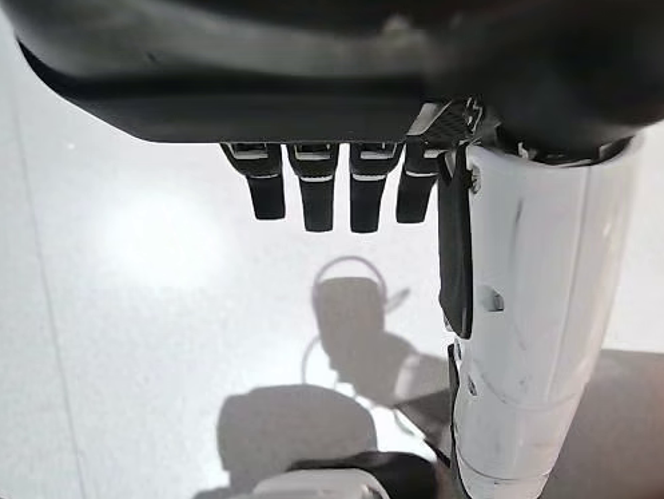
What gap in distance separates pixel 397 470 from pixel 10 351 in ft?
1.643

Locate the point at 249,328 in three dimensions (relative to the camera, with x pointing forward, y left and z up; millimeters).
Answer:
(558, 106, -101)

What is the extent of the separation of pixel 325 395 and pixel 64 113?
0.537m

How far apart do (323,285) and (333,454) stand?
0.206 meters

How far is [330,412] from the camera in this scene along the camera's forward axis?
0.531m

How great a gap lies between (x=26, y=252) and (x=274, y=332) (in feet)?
1.134

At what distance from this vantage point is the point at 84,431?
52.9cm

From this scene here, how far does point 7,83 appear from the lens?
65.0 centimetres

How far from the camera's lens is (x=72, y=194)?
0.607 meters

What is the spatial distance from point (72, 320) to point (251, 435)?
271mm

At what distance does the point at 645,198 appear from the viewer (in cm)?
58.7

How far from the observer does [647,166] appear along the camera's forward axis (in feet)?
1.961

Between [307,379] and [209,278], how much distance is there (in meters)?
0.183

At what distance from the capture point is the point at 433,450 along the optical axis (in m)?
0.519

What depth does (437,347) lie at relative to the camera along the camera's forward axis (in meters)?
0.551

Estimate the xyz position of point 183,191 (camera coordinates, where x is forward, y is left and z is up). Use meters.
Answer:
(0.606, 0.203, 0.078)

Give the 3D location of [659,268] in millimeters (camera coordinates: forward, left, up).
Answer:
(564, -434, -25)

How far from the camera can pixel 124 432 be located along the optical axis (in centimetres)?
52.8
